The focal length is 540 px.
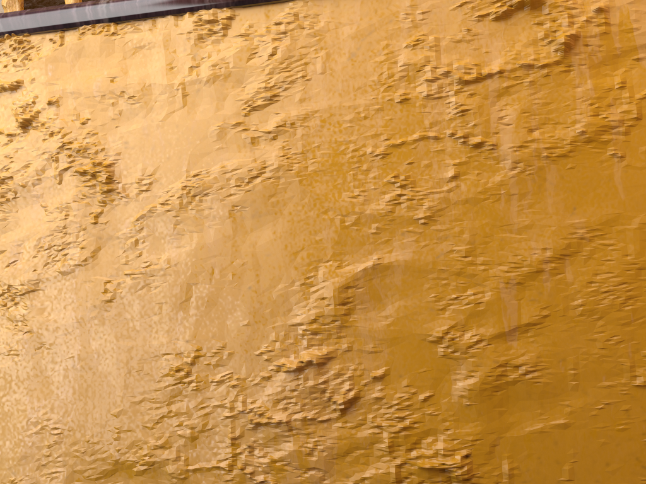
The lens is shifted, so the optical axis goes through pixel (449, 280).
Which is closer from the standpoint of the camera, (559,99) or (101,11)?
(559,99)

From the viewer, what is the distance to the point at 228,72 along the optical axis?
40.0 inches

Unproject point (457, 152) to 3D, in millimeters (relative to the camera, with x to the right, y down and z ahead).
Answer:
(5, -232, 975)

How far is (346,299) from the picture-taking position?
0.98 meters

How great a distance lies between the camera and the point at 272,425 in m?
0.99

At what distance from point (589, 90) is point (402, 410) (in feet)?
2.16

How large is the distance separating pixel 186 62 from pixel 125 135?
0.59 feet

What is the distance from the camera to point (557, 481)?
0.95 metres

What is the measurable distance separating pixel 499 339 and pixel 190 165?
2.21ft

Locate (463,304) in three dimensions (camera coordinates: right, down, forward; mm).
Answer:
(21, 44, 965)

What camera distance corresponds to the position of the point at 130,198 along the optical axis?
3.37 ft

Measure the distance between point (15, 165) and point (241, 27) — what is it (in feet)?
1.69

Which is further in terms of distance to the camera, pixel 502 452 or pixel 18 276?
pixel 18 276

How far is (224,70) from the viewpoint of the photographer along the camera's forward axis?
1016mm

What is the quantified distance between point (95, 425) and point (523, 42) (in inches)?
41.9

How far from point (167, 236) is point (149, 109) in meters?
0.25

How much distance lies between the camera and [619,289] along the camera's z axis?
94 cm

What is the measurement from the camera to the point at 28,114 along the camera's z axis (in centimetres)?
104

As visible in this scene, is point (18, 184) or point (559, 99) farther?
point (18, 184)

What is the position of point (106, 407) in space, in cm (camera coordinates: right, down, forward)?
(-65, 24, 102)

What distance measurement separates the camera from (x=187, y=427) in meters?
1.01
